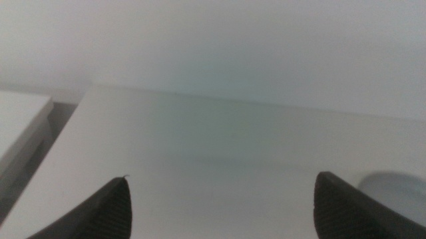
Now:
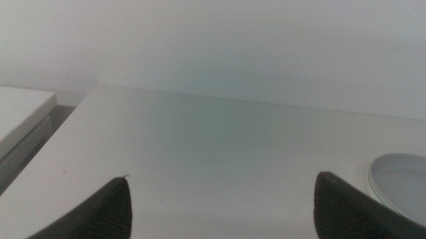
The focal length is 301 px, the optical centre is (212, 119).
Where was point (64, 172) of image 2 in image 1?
[64, 196]
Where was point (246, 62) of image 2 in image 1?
[245, 65]
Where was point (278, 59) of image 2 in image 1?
[278, 63]
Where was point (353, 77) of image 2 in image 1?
[353, 82]
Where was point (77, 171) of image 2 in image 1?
[76, 195]
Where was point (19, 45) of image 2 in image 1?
[14, 45]
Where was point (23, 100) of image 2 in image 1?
[21, 106]
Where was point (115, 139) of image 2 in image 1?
[113, 155]
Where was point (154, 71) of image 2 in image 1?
[151, 72]
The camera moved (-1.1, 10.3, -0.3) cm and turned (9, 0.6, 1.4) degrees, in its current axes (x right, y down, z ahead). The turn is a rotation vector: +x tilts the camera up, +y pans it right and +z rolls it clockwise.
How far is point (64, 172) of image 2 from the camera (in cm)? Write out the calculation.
Match in image 1: (64, 196)
Lens distortion: small
Corrected for the turn = (64, 196) rotated by (-9, -0.6, -1.4) degrees = (54, 253)
Shift in y = 253 - 172 = 81 px
Pixels from centre = 253 - 119 = 134 px
Depth = (focal length * move down - pixels from centre * move ahead) / shift = (301 * 10.3 - 134 * (-0.3)) / 81 = (3100.3 - (-40.2)) / 81 = 3140.5 / 81 = 38.8 cm
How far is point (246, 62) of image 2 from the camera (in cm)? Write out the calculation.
Match in image 1: (245, 65)
Lens distortion: small
Corrected for the turn = (245, 65) rotated by (-9, -0.6, -1.4) degrees = (241, 112)
Shift in y = 112 - 62 = 50 px
Pixels from centre = 112 - 119 = -7 px
Depth = (focal length * move down - pixels from centre * move ahead) / shift = (301 * 10.3 - (-7) * (-0.3)) / 50 = (3100.3 - 2.1) / 50 = 3098.2 / 50 = 62.0 cm
